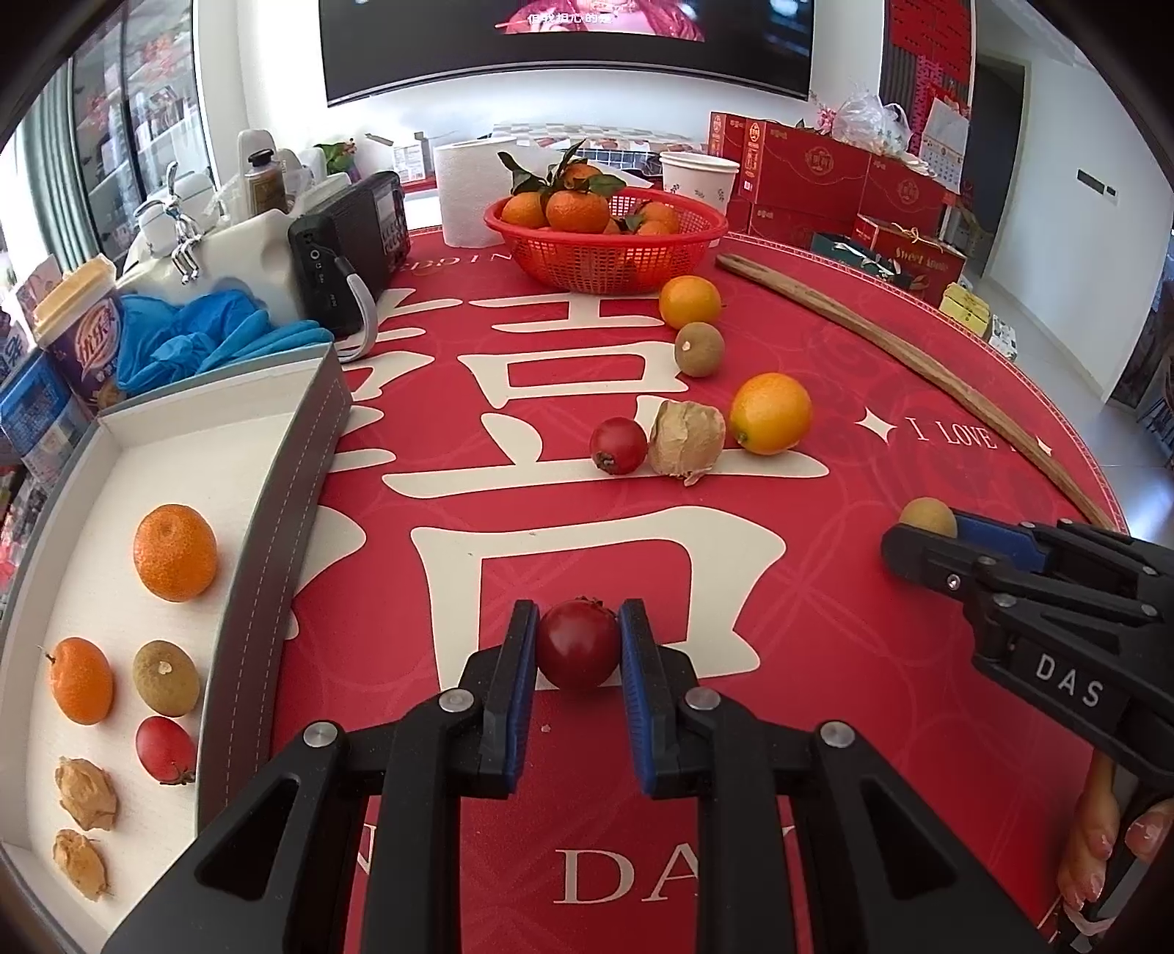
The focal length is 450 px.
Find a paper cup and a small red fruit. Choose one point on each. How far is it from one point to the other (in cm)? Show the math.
Paper cup: pixel (690, 173), depth ≈ 29.4 cm
Small red fruit: pixel (617, 442), depth ≈ 16.1 cm
Offset across the image ≈ 26.4 cm
Depth offset = 29.4 - 16.1 = 13.3 cm
Total distance = √(offset across the image² + depth offset²) = √(26.4² + 13.3²) = 29.6 cm
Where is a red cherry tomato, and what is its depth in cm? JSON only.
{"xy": [577, 647], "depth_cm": 10.7}
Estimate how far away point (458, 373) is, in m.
0.220
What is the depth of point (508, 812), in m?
0.099
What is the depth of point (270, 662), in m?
0.112
